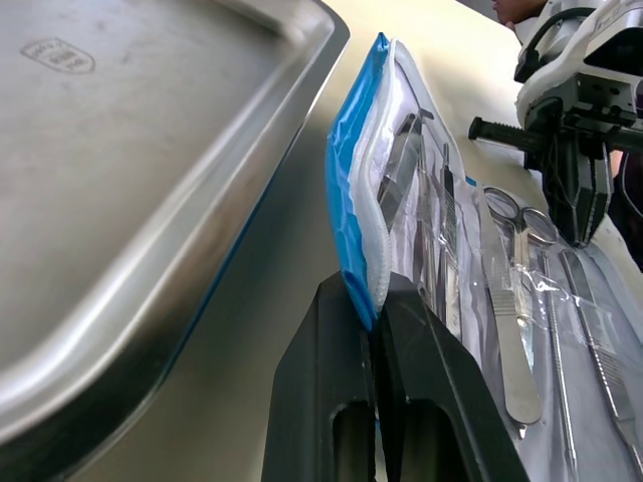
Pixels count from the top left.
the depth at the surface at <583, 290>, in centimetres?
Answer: Depth: 18.6 cm.
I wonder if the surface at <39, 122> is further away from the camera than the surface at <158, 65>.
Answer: No
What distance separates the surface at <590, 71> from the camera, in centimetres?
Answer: Close to 21.5 cm.
